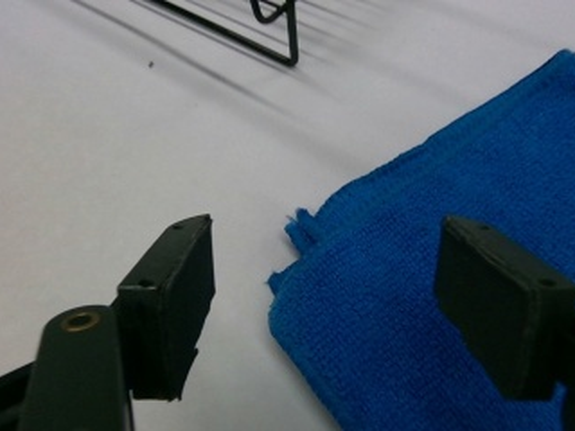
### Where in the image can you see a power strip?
The camera can't see the power strip from here.

